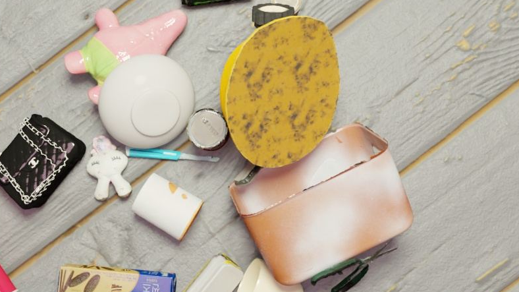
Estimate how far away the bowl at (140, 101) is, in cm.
106.0
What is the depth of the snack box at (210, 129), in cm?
106.8
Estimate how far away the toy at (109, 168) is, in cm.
111.5
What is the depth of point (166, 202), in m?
1.042
